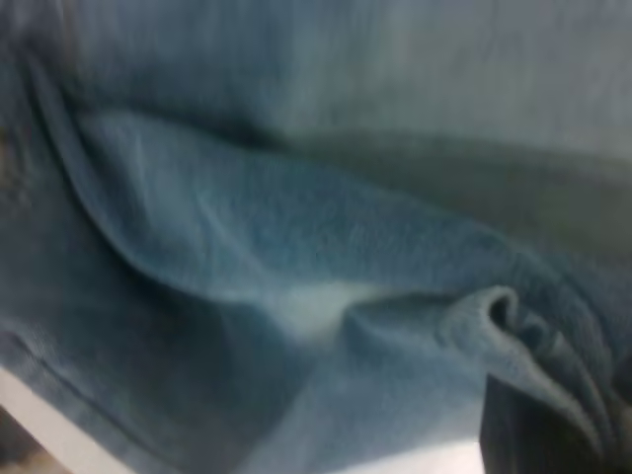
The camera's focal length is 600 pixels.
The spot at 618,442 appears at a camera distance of 108 millimetres.
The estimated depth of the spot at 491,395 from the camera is 120 millimetres.
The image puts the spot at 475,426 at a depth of 141 millimetres.
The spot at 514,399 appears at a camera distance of 106 millimetres.
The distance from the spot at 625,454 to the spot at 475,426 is 39 millimetres.
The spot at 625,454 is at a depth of 106 millimetres.
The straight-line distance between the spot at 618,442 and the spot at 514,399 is 21 millimetres.
